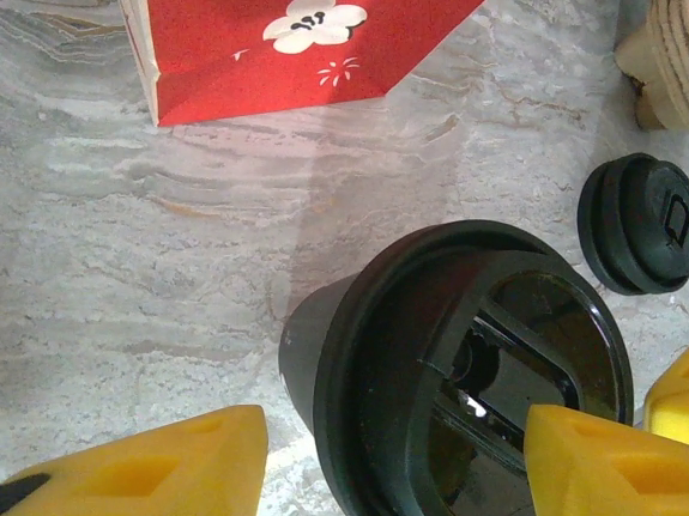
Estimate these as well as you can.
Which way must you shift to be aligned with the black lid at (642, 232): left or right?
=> Right, as far as I can tell.
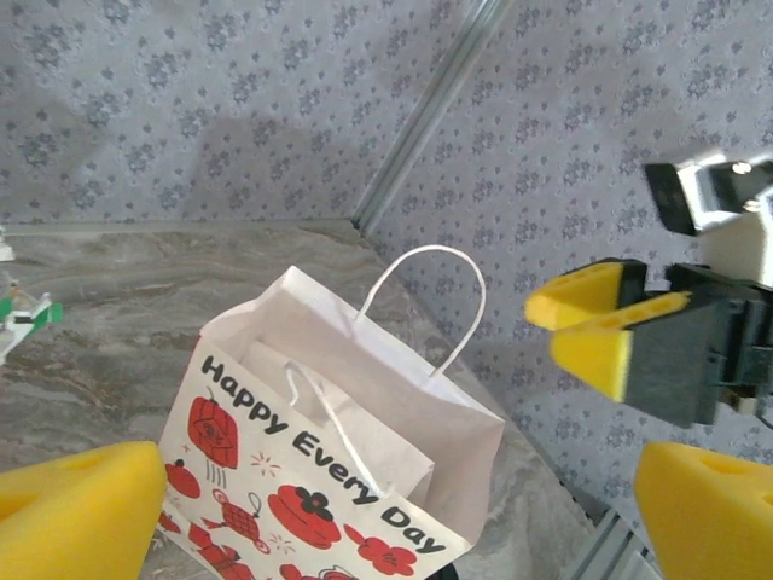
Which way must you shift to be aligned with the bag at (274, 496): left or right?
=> Left, as far as I can tell.
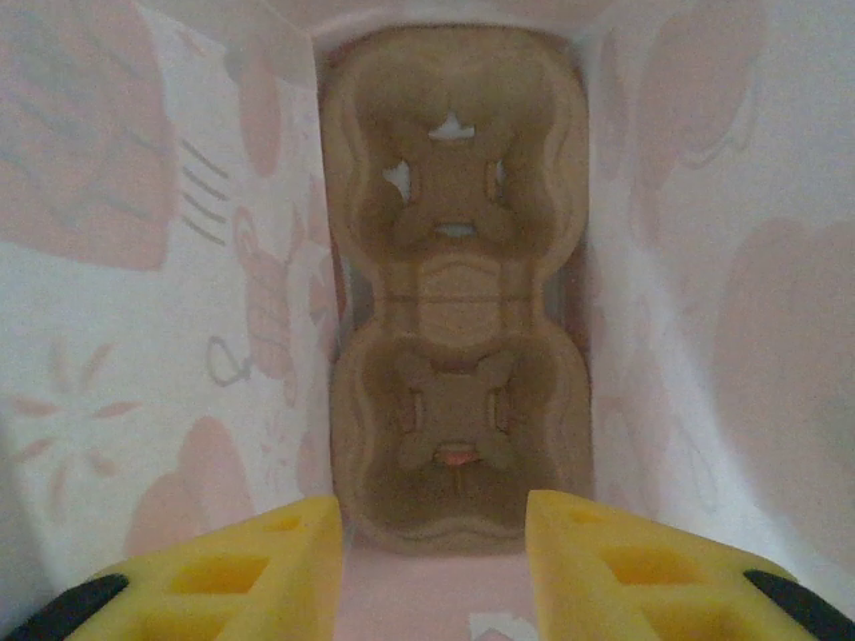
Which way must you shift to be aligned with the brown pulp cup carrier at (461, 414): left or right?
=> Right, as far as I can tell.
